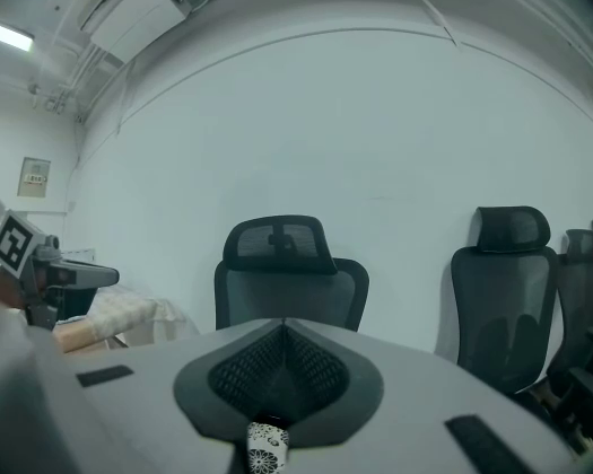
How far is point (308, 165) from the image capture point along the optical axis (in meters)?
0.597

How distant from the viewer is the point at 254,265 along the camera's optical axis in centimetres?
54.0

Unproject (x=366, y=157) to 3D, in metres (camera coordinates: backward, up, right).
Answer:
(-0.551, 0.280, 0.248)

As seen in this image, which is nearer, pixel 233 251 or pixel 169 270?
pixel 233 251

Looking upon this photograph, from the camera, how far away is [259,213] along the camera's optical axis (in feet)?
2.100

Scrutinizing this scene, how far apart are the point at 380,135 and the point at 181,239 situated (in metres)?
0.968

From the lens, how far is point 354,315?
0.443m

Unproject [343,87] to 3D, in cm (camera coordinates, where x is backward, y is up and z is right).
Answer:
(-55.9, 61.1, 20.0)

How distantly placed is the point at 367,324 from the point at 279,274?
14.58 inches

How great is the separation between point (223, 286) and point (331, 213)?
465 mm

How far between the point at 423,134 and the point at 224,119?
84.9cm

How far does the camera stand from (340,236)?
57.8 centimetres

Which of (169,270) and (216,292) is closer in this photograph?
(216,292)

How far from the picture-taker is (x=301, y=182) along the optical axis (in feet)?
1.983

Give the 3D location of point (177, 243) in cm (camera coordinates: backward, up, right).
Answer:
(-74.3, -3.0, -58.9)

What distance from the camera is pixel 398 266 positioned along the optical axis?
535 millimetres

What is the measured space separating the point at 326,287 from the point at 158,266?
0.910 metres

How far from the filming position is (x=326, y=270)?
45.6cm

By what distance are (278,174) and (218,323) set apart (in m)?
0.593

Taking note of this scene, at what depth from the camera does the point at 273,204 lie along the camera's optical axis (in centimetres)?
62.8
